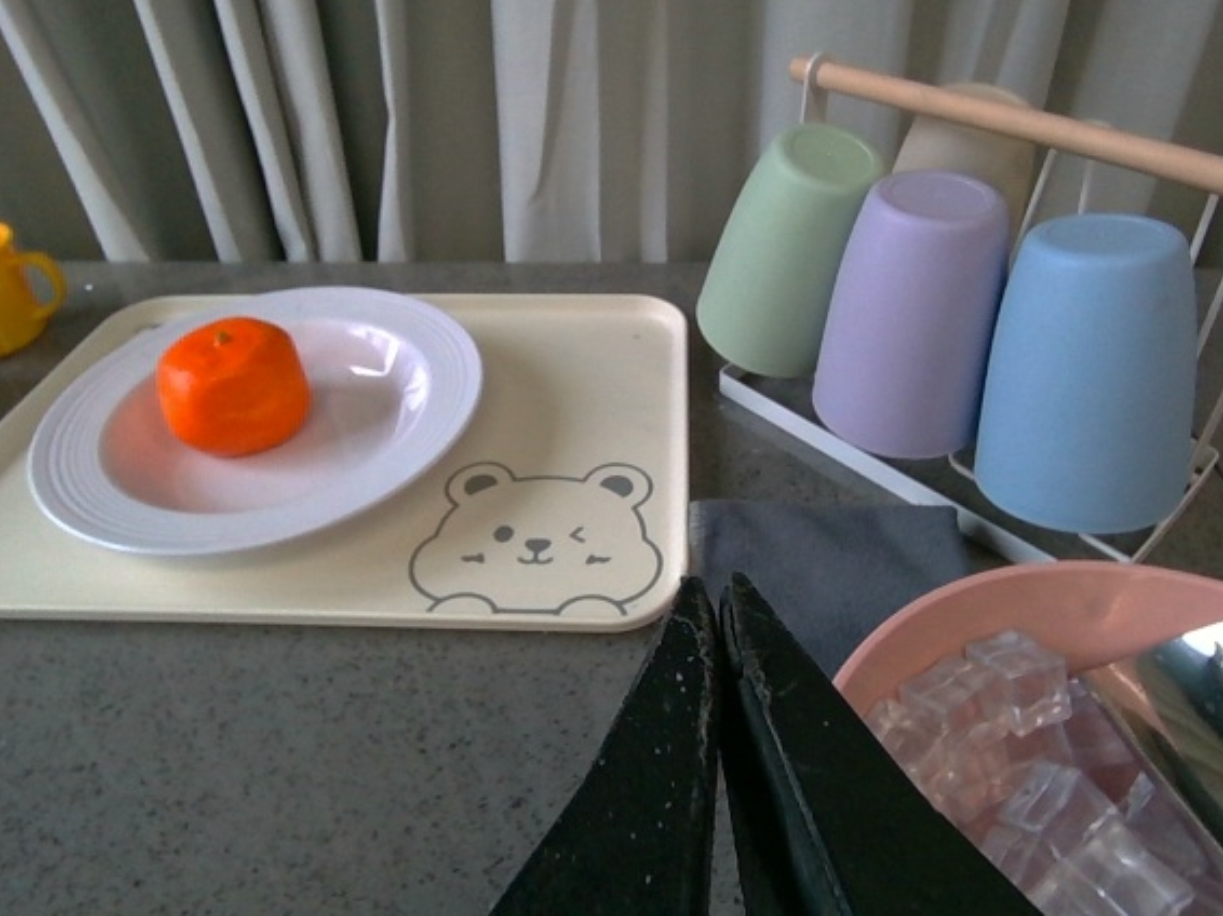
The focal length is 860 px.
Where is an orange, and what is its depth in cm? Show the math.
Position in the image: (230, 381)
Endpoints: (209, 325), (256, 453)
Size in the image = √((256 - 209)² + (453 - 325)²) = 136 px
Real size ≈ 6.9 cm
Distance from the camera = focal length × real size / size in the image = 860 × 6.9 / 136 = 43.6 cm
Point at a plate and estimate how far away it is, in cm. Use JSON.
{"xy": [394, 370], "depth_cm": 50.0}
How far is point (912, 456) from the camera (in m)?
0.363
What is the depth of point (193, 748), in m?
0.315
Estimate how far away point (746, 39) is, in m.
0.551
